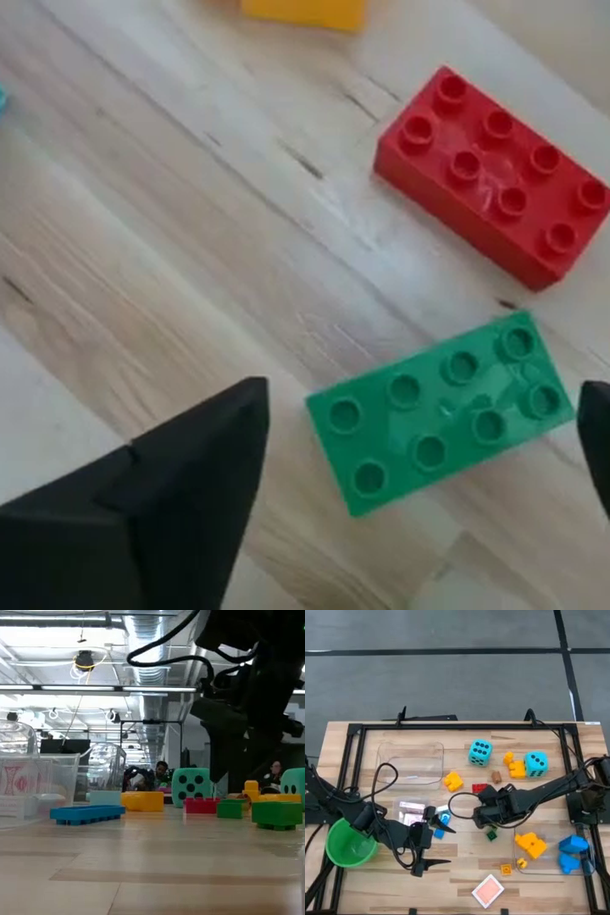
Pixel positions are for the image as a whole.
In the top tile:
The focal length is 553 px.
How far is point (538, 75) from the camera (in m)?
0.185
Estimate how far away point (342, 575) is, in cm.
14.9
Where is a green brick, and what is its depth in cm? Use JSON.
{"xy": [438, 428], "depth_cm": 13.6}
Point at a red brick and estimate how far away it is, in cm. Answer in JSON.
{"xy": [495, 175], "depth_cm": 15.5}
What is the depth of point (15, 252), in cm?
15.7
